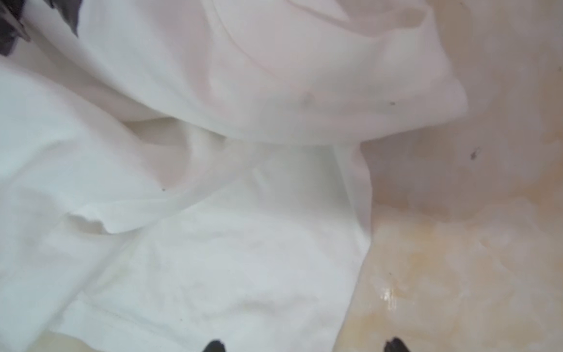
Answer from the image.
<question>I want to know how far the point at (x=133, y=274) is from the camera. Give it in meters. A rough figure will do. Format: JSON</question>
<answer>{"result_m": 0.18}</answer>
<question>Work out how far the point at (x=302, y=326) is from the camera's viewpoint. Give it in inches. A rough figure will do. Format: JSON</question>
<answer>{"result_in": 7}</answer>
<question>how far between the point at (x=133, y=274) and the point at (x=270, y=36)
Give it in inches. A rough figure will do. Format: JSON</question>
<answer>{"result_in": 5}</answer>
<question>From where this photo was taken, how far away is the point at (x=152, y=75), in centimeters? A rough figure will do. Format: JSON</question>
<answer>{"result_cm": 12}</answer>
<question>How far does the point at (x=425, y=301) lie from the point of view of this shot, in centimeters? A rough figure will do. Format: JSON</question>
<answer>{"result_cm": 17}</answer>
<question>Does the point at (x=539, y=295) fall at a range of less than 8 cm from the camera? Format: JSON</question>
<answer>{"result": false}</answer>
